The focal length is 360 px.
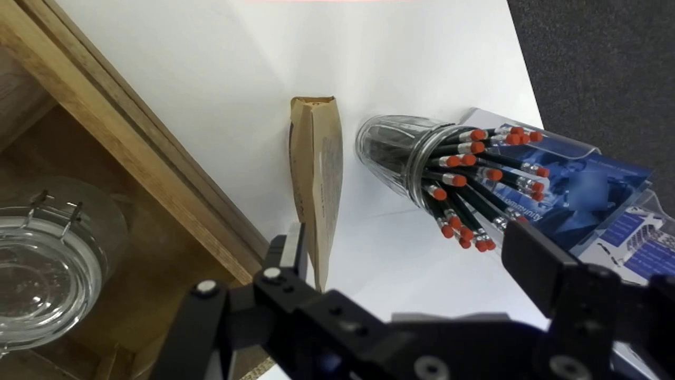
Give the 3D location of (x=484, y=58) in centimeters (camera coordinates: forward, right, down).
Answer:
(42.8, 18.1, -15.5)

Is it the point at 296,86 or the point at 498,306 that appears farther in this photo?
the point at 498,306

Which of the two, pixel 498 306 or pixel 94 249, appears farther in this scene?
pixel 498 306

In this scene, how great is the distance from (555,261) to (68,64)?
0.876 feet

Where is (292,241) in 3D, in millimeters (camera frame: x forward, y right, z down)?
(142, -15, 20)

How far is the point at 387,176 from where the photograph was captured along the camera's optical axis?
329 millimetres

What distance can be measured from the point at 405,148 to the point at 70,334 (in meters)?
0.379

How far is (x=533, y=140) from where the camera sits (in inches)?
9.67

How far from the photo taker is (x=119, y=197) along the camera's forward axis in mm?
342

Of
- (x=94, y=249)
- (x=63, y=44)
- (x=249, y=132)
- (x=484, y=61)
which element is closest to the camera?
(x=63, y=44)

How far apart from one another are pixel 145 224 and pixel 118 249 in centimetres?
4.8

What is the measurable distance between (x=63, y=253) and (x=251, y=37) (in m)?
0.234

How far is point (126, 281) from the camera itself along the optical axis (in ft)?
1.210

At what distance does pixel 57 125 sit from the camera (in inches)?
12.14

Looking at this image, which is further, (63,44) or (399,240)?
(399,240)

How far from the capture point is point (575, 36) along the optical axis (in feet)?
4.513

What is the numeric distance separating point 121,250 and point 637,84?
201.8 centimetres

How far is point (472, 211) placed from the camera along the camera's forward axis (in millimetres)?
298

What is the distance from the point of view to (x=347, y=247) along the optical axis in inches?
17.54

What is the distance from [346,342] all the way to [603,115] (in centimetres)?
190.8

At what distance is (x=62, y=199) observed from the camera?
0.258 metres

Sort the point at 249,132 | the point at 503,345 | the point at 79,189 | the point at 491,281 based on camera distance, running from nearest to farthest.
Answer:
1. the point at 503,345
2. the point at 79,189
3. the point at 249,132
4. the point at 491,281

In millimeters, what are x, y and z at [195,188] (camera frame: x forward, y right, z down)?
(280, -106, -1)
